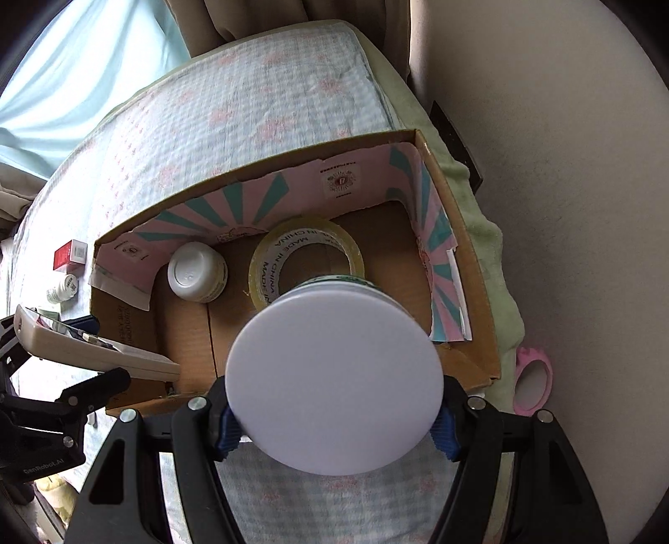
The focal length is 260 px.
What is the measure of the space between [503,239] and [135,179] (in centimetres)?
65.1

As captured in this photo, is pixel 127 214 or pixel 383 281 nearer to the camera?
pixel 383 281

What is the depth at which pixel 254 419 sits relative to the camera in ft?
0.24

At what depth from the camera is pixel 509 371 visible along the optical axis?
219 mm

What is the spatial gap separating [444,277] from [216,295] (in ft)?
0.66

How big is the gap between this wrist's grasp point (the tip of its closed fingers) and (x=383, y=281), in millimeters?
110

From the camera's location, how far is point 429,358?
0.07 metres

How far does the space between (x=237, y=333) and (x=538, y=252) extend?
42.2cm

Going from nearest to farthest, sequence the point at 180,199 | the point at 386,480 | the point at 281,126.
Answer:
the point at 180,199 < the point at 386,480 < the point at 281,126

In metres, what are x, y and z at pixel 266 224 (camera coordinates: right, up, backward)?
(-0.063, 0.057, -0.223)

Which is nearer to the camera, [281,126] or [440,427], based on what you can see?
[440,427]

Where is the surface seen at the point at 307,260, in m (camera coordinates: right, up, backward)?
(-0.026, 0.024, -0.239)

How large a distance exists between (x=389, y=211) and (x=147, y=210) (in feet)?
0.70

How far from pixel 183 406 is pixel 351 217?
0.21m

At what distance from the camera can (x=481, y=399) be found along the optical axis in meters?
0.07

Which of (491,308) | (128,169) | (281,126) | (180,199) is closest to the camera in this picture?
(180,199)

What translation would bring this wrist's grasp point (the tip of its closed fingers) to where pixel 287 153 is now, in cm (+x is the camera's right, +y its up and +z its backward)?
(-3.3, 12.3, -2.1)

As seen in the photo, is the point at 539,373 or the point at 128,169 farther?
the point at 128,169

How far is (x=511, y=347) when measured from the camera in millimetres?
219

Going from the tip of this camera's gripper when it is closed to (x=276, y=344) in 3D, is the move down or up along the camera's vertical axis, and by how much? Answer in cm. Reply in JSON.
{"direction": "up", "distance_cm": 2.1}

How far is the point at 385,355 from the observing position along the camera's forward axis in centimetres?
6.7

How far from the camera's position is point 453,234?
0.14 metres

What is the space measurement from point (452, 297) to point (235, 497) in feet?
0.99

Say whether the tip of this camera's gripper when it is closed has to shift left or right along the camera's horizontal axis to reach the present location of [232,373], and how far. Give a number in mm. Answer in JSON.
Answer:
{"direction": "left", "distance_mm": 32}

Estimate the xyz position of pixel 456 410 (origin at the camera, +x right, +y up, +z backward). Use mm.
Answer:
(41, -42, -72)

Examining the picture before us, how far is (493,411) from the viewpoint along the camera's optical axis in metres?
0.07

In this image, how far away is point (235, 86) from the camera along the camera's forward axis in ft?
0.99
